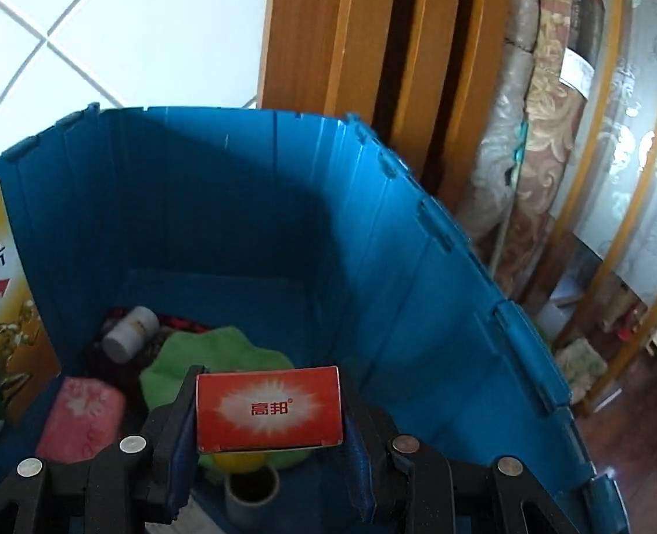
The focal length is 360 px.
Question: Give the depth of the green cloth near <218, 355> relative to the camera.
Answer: 37.5 centimeters.

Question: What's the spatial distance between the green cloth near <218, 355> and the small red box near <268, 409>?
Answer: 30.4 centimeters.

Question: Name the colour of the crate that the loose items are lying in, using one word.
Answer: Blue

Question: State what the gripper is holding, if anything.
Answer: A small red box

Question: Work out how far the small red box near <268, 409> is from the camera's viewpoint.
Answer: 9.4 centimeters.

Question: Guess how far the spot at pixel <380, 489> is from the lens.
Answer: 6.8 centimeters.

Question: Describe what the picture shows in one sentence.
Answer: A black gripper holds a small red box over a blue plastic crate with assorted items inside, including something green, a pink object and a white cylinder.

